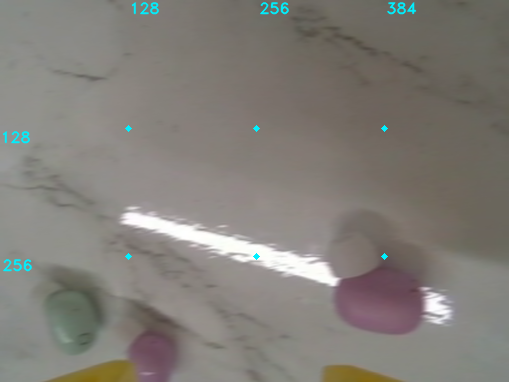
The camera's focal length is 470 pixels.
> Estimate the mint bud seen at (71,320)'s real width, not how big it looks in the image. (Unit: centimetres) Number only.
1.5
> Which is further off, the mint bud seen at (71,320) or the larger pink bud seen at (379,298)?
mint bud
